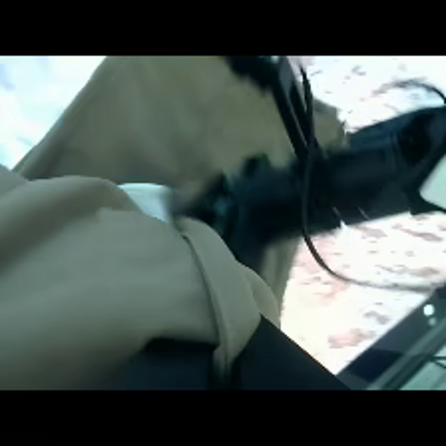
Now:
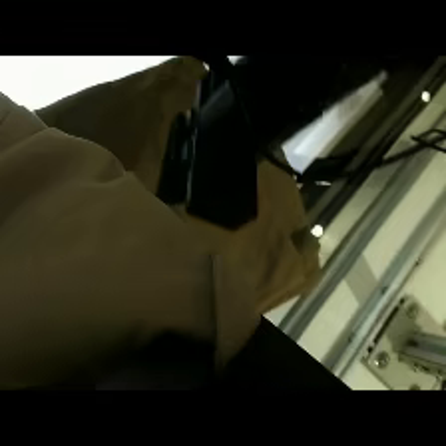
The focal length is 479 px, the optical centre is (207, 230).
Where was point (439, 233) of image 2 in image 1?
out of view
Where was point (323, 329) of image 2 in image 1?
out of view
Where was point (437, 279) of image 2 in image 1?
out of view
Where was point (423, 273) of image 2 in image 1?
out of view
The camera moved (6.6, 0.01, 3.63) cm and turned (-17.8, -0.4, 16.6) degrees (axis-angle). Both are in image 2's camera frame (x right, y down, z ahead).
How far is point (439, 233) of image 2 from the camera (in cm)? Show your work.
Match in image 1: out of view, so can't triangulate
Estimated depth ≈ 55.9 cm
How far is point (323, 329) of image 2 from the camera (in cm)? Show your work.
Match in image 1: out of view, so can't triangulate
Estimated depth ≈ 49.3 cm
